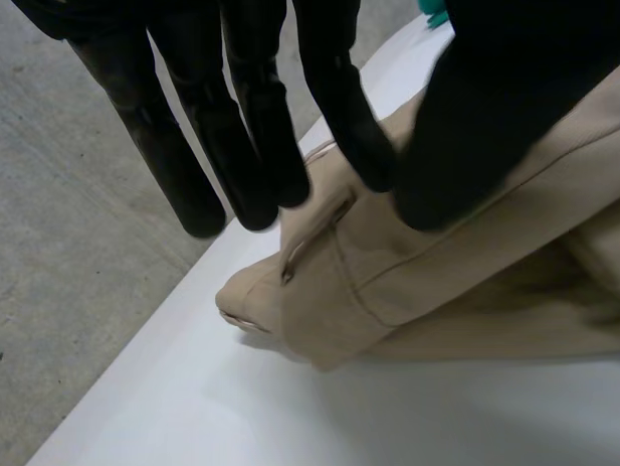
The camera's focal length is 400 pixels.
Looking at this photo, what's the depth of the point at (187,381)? Roughly 29.6 cm from the viewpoint.
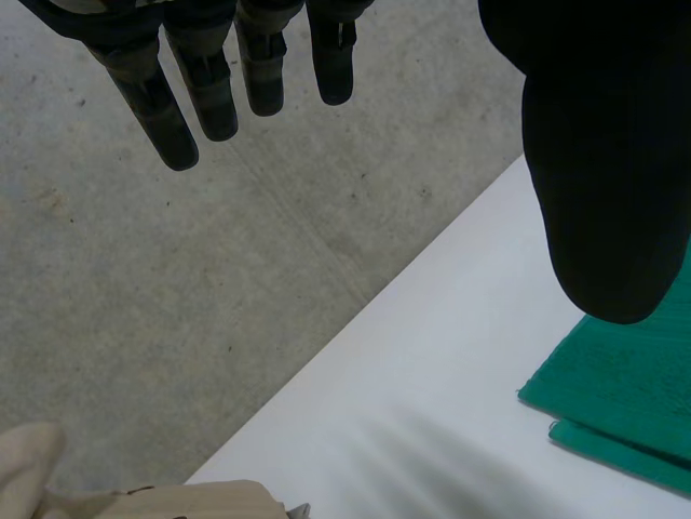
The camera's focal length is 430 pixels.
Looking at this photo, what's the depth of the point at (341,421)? Roughly 46.0 cm from the viewpoint.
